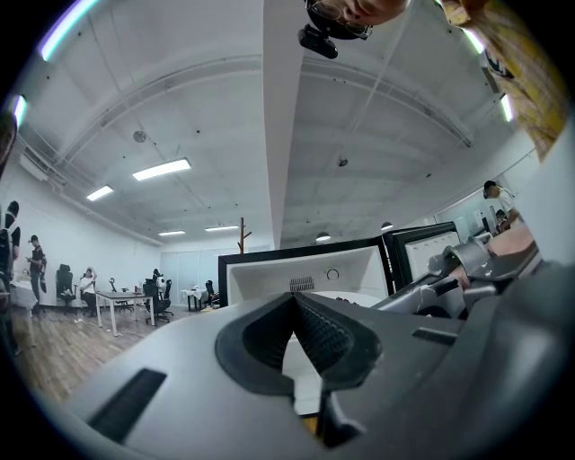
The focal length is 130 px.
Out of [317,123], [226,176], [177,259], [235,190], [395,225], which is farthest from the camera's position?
[395,225]

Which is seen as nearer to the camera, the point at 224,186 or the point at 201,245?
the point at 224,186

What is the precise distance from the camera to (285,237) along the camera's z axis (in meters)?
5.62

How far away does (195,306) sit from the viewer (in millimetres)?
3456

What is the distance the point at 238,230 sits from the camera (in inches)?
195.91

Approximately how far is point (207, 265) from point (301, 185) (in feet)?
13.59

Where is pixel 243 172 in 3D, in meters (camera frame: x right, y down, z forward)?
(-1.078, -1.348, 3.022)

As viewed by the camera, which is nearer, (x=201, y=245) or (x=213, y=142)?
(x=213, y=142)

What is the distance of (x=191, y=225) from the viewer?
4.88 metres

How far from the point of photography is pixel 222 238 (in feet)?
15.92

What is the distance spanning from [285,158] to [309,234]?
4.59 m

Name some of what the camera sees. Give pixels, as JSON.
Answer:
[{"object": "fridge", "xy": [305, 269]}]

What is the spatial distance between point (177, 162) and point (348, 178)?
12.532 ft

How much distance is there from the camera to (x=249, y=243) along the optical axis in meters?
5.24

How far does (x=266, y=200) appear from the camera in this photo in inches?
168.91

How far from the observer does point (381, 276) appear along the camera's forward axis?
11.27 inches

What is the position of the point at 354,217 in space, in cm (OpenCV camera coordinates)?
(262.1, -41.6, 511.9)

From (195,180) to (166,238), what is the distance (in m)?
3.65
